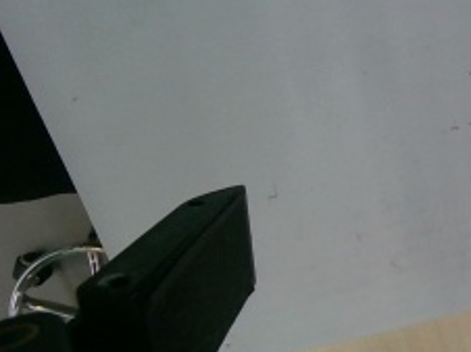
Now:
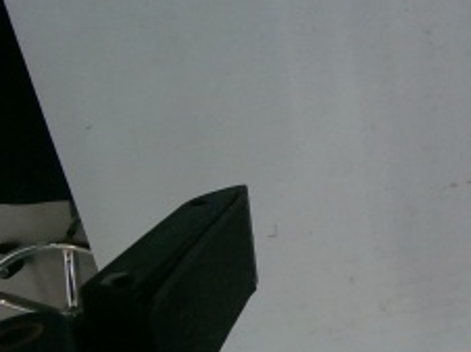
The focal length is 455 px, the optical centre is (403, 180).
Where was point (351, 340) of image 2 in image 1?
[365, 299]
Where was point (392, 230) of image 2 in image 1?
[396, 181]
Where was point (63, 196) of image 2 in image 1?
[67, 190]
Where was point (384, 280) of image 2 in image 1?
[393, 234]
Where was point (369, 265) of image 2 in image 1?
[376, 220]
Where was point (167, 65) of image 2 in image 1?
[147, 27]
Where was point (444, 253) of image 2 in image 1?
[452, 201]
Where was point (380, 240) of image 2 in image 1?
[384, 193]
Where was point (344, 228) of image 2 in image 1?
[346, 182]
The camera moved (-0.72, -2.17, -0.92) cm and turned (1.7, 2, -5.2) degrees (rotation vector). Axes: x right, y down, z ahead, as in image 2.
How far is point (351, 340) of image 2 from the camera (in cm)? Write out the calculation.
Match in image 1: (365, 299)
Lens distortion: small
Corrected for the turn = (365, 299) rotated by (-1.7, -2, 5.2) degrees = (337, 309)
Shift in y = 309 − 340 = -31 px
Pixels from centre = 309 − 180 = 129 px
Depth = (focal length × move down − pixels from centre × move ahead) / shift = (455 × (-2.17) − 129 × (-0.92)) / (-31) = (-987.35 − (-118.68)) / (-31) = -868.67 / (-31) = 28.0 cm
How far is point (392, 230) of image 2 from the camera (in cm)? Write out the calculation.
Match in image 1: (396, 181)
Lens distortion: small
Corrected for the turn = (396, 181) rotated by (-1.7, -2, 5.2) degrees = (379, 193)
Shift in y = 193 − 230 = -37 px
Pixels from centre = 193 − 180 = 13 px
Depth = (focal length × move down − pixels from centre × move ahead) / shift = (455 × (-2.17) − 13 × (-0.92)) / (-37) = (-987.35 − (-11.96)) / (-37) = -975.39 / (-37) = 26.4 cm
